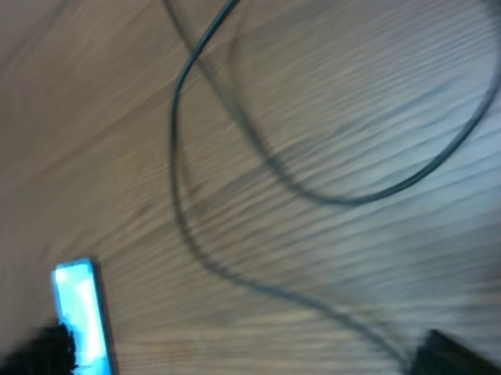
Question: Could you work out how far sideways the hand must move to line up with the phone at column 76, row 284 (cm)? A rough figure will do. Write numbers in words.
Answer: Twenty centimetres to the left

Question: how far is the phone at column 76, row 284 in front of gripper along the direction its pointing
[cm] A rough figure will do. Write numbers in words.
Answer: Twenty-seven centimetres

